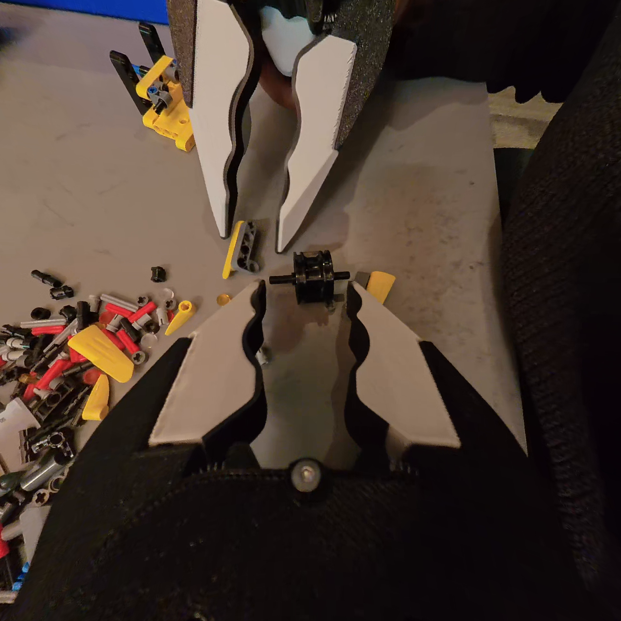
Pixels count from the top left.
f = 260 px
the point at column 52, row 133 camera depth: 19 cm
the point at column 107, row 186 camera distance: 18 cm
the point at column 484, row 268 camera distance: 18 cm
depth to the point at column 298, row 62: 12 cm
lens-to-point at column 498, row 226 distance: 19 cm
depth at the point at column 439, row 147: 21 cm
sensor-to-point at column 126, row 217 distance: 17 cm
